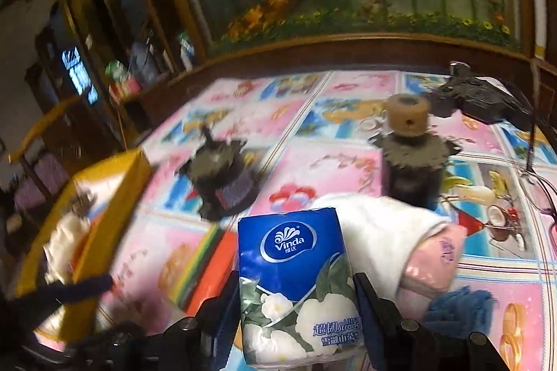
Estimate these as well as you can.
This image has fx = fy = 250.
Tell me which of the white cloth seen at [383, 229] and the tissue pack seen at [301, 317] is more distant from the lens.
the white cloth

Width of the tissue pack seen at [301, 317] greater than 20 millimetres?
yes

